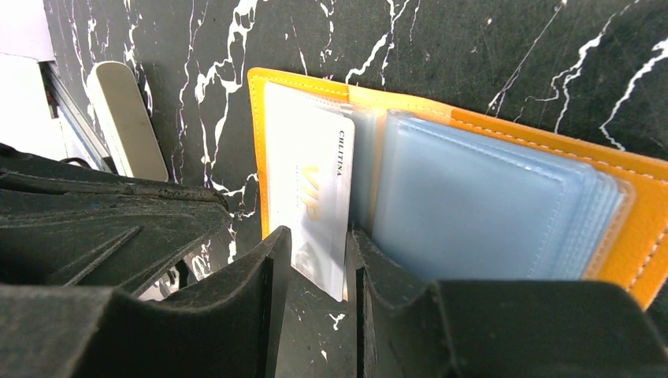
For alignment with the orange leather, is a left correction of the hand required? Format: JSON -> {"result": false}
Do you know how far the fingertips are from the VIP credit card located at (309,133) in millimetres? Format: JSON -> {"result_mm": 43}
